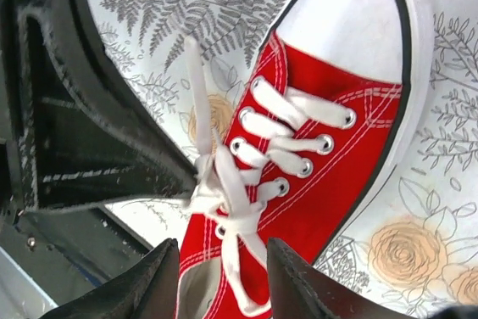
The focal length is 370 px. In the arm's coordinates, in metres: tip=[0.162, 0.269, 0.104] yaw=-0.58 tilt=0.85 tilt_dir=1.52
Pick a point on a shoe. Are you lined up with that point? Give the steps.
Shoe: at (298, 166)
Where the gripper would land, going straight down: (277, 217)
Gap right in the image ≈ 0.012 m
Gap up in the image ≈ 0.028 m
Image right, in the arm's axes = (cos(yaw), sin(yaw)) = (cos(-0.58), sin(-0.58)) = (0.836, -0.548)
Image up, in the arm's axes = (-sin(yaw), cos(yaw)) = (0.548, 0.836)
Move = gap right × image right + gap up × image up = 0.012 × (0.836, -0.548) + 0.028 × (0.548, 0.836) = (0.025, 0.017) m
Target = tip + move = (0.162, 0.269) + (0.025, 0.017) = (0.187, 0.286) m
Distance to move = √(0.025² + 0.017²) = 0.030 m
Lined up (within 0.02 m)? 0.030 ≥ 0.02, so no
